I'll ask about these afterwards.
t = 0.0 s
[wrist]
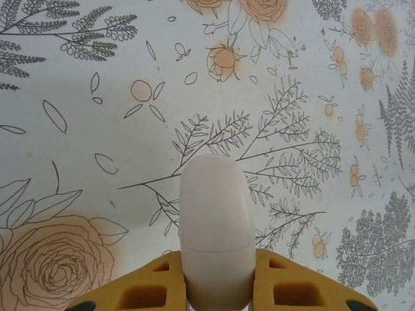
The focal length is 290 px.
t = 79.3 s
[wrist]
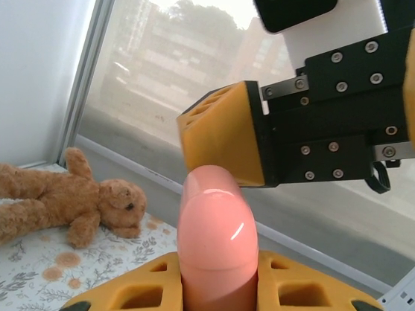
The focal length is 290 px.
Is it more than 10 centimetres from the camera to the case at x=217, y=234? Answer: no
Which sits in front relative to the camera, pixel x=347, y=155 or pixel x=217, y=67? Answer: pixel x=347, y=155
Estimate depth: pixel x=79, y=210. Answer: 57.3 centimetres
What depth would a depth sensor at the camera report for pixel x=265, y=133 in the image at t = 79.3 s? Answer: 16.9 centimetres
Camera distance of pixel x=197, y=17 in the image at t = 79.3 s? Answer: 74.7 centimetres
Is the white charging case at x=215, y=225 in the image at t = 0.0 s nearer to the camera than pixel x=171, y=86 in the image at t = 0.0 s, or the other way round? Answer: the white charging case at x=215, y=225 in the image at t = 0.0 s
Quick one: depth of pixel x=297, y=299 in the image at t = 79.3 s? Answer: 7.1 centimetres
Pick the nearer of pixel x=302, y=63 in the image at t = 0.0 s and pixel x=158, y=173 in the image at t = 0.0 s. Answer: pixel x=158, y=173 in the image at t = 0.0 s
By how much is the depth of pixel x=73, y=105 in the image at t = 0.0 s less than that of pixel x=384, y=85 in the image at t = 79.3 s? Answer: 2.3 centimetres
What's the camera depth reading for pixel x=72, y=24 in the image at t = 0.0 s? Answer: 11.0 centimetres
